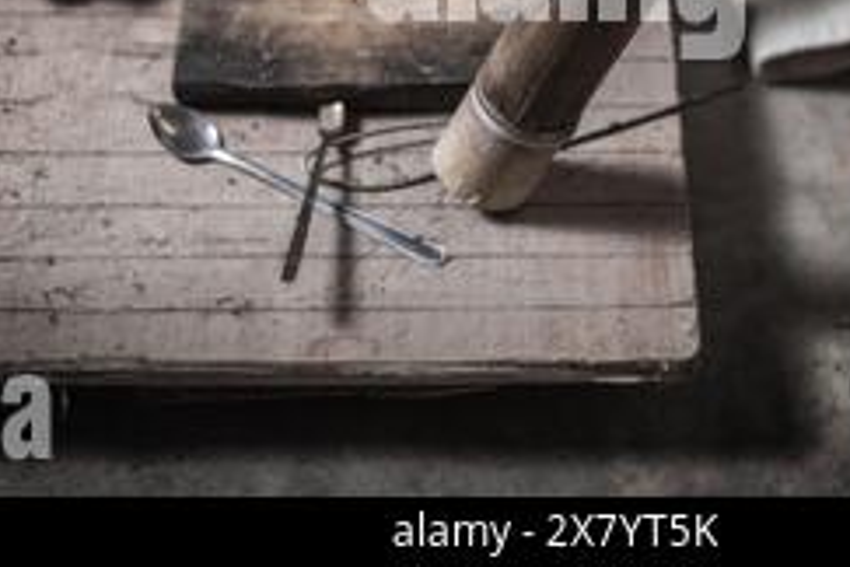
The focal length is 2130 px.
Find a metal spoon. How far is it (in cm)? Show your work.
Pixel: (211, 148)
Edges: (148, 113), (445, 260)
Size in the image = sqrt((445 - 148)^2 + (260 - 113)^2) = 331 px
Real size ≈ 14.8 cm
Distance from the camera = focal length * real size / size in the image = 2130 * 14.8 / 331 = 95.2 cm
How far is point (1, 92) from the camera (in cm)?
96.8
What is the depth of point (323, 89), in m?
0.957
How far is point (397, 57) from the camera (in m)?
0.968
